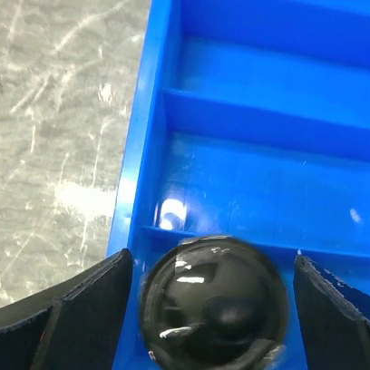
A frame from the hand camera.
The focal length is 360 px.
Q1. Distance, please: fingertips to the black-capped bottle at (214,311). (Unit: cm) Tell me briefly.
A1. 2.1 centimetres from the fingertips.

